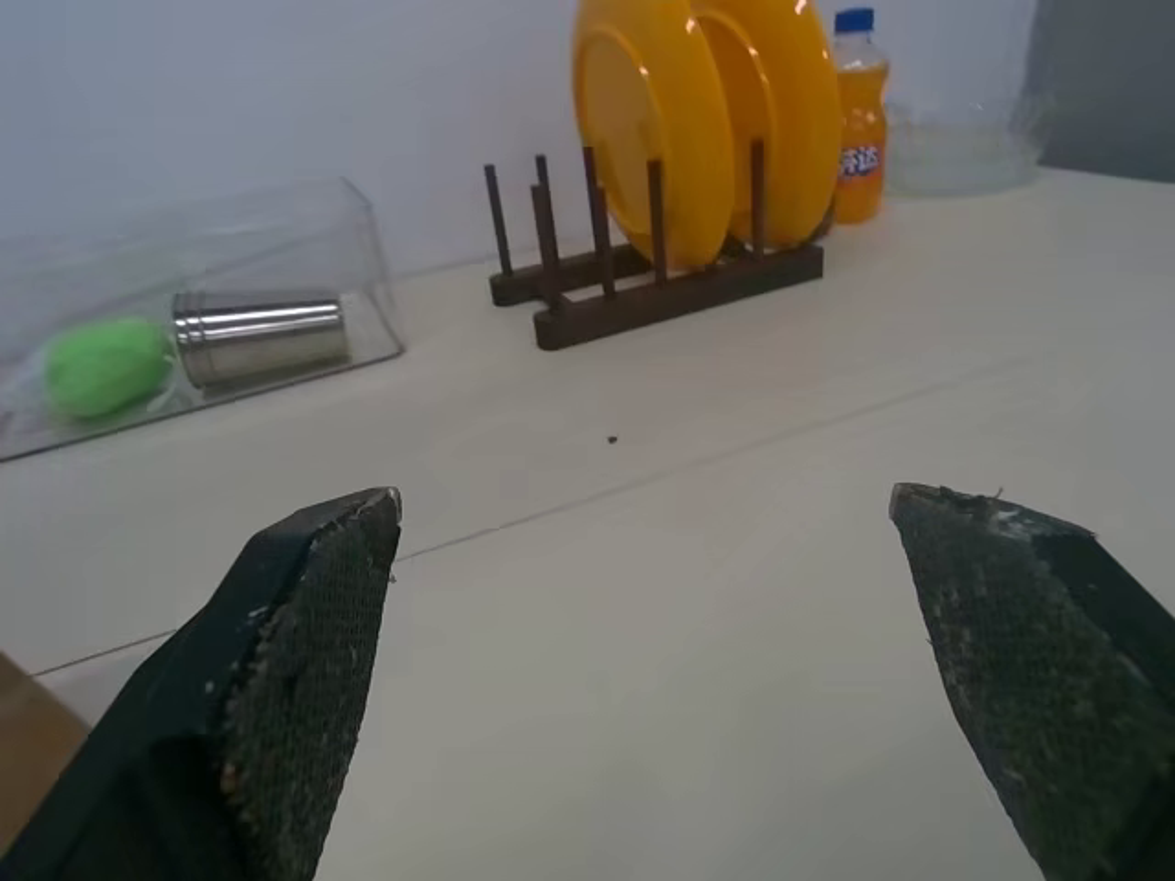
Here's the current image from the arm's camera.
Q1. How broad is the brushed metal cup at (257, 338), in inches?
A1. 2.1 inches

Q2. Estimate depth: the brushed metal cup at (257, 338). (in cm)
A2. 42.7 centimetres

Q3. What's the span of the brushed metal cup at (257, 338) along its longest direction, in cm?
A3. 9.8 centimetres

